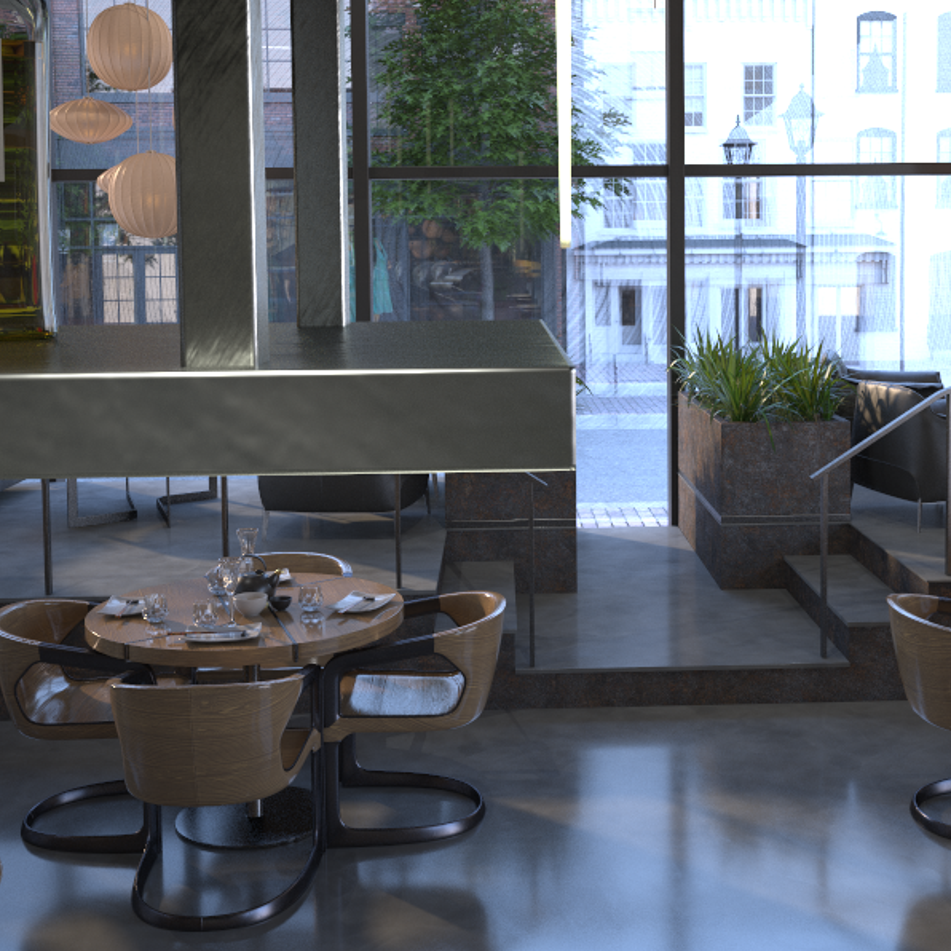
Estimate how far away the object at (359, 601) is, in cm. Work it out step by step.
Edges: (330, 609), (397, 594)
Real size ≈ 24.1 cm
Size in the image = √((397 - 330)² + (609 - 594)²) = 69 px
Focal length ≈ 1420 px
Depth = focal length × real size / size in the image = 1420 × 24.1 / 69 = 496.0 cm
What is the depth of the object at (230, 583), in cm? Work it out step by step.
Edges: (231, 557), (231, 623)
Real size ≈ 22.2 cm
Size in the image = 623 - 557 = 66 px
Depth = focal length × real size / size in the image = 1420 × 22.2 / 66 = 477.6 cm
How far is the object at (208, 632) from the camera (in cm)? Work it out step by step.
Edges: (166, 636), (261, 631)
Real size ≈ 30.6 cm
Size in the image = √((261 - 166)² + (636 - 631)²) = 95 px
Depth = focal length × real size / size in the image = 1420 × 30.6 / 95 = 457.4 cm
